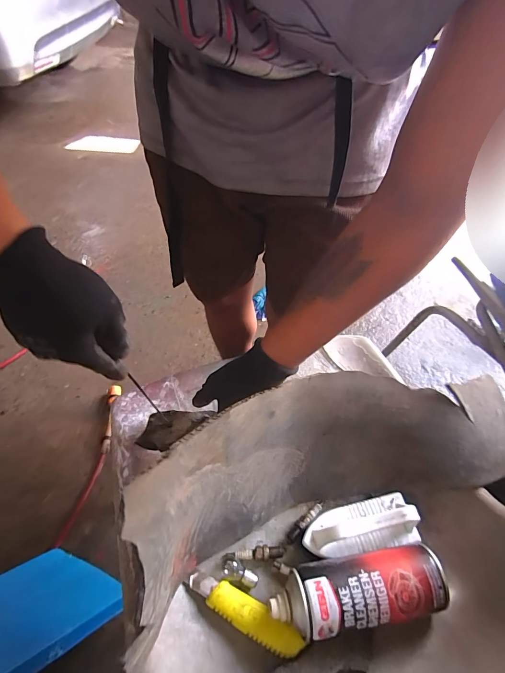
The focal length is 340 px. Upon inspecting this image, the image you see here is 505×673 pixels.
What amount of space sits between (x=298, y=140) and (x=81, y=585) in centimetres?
85.0

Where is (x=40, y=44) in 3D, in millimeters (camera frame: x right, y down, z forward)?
(-1044, -1441, 1660)

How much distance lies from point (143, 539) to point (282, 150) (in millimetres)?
415

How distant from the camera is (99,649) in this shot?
680mm

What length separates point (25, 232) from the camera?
252 mm

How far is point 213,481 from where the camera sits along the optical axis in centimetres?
36.5

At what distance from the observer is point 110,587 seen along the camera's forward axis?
65.8 cm

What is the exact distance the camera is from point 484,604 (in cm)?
35.8

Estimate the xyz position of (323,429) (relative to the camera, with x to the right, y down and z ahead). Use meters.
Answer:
(0.096, 0.125, 0.452)

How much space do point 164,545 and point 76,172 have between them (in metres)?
2.115

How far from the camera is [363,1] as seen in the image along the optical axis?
6.55 inches

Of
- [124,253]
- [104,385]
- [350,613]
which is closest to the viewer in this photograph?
[350,613]

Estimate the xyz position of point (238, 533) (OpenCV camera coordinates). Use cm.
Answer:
(-1.7, 24.3, 41.4)

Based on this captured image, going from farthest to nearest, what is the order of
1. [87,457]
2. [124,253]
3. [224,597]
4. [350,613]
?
1. [124,253]
2. [87,457]
3. [224,597]
4. [350,613]

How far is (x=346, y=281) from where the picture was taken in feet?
1.026

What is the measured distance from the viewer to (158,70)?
0.374 m

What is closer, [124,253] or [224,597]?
[224,597]

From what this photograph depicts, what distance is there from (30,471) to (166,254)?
87.9 cm

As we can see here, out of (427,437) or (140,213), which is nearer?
(427,437)

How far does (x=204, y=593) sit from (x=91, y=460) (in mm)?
620

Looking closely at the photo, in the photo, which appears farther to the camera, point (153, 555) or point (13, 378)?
point (13, 378)

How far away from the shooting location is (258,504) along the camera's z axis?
0.426 m

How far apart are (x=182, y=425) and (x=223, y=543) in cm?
15.0
